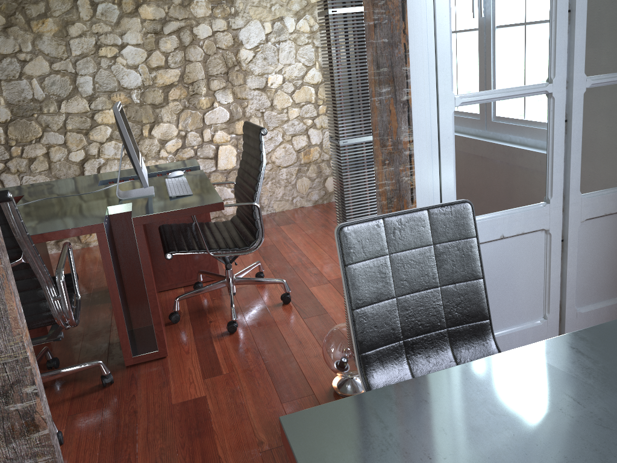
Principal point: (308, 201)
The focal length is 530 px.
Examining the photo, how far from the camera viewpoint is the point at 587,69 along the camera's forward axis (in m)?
1.96

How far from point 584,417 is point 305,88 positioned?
13.0ft

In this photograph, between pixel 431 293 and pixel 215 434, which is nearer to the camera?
pixel 431 293

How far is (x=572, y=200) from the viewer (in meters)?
2.07

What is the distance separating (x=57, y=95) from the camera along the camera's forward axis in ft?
13.5

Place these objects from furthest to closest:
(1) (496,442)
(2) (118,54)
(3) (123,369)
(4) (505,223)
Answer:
(2) (118,54) → (3) (123,369) → (4) (505,223) → (1) (496,442)

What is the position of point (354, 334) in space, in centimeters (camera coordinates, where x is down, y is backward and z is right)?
(36, -146, 13)

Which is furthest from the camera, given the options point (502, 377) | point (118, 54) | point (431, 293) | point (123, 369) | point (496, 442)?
point (118, 54)

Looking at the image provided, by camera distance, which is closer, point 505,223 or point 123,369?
point 505,223

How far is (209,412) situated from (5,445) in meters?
0.75

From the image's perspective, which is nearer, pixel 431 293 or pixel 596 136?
pixel 431 293

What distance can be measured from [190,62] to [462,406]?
3837 millimetres

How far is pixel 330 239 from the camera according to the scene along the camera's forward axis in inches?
159

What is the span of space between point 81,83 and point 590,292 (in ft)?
12.3

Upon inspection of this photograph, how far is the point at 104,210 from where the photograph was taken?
8.52 feet

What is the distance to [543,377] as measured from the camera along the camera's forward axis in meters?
1.14

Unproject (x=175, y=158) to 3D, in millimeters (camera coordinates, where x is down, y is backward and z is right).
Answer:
(-360, -4493, -1124)

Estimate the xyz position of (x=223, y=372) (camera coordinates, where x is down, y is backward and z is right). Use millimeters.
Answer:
(786, -2461, -393)

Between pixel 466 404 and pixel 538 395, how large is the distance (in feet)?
0.49

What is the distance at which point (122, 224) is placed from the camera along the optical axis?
271cm

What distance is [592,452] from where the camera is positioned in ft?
3.05

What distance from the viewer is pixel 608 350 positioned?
1212mm

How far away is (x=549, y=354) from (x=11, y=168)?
4.12 metres
